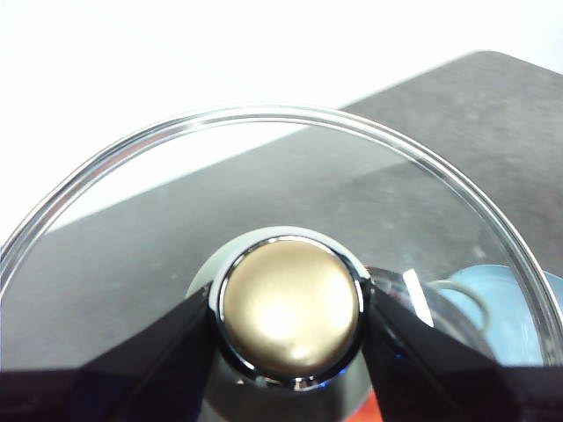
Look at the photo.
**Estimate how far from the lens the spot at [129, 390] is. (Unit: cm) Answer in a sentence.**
Its depth is about 7.0 cm.

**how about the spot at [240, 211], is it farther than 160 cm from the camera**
Nope.

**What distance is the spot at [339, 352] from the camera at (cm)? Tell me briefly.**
9.6 cm.

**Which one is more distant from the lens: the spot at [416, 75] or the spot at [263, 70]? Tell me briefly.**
The spot at [416, 75], by depth.

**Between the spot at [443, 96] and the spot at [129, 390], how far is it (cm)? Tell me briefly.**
96.1 cm or so.

